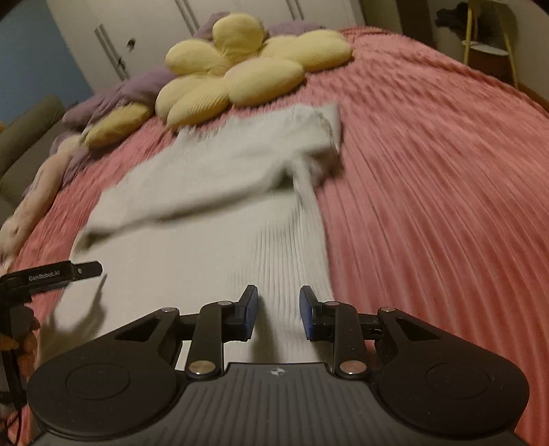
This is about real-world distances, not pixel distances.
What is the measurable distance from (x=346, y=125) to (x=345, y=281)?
21.0cm

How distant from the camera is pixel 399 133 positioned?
242 millimetres

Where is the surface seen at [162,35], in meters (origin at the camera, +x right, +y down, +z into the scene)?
(-0.975, -1.656, 1.513)

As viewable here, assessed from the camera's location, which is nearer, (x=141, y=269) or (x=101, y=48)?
(x=141, y=269)

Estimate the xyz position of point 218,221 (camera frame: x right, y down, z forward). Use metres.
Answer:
(-0.058, -0.011, 0.246)

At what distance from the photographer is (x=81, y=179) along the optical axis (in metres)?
0.699

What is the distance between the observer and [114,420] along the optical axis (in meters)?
0.032

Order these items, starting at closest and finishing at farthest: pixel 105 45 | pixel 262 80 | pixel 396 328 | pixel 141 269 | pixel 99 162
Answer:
pixel 396 328, pixel 141 269, pixel 262 80, pixel 99 162, pixel 105 45

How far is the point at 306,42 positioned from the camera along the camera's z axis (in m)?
0.476

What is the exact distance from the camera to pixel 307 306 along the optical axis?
108 mm

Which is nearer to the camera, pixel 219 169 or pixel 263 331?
pixel 263 331

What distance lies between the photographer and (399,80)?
0.321m

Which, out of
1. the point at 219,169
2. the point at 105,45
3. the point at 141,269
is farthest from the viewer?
the point at 105,45

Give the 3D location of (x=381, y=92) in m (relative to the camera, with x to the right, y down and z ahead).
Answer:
(0.150, -0.202, 0.310)

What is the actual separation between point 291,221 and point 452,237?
0.126 m

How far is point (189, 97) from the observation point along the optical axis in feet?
1.536

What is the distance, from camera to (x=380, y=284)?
150 millimetres

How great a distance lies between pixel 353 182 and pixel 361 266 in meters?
0.090

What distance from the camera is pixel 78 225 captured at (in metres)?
0.435

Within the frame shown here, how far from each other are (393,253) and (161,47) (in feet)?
7.879

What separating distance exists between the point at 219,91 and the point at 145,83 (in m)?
0.439

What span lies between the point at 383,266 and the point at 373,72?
374 mm

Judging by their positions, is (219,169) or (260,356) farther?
(219,169)
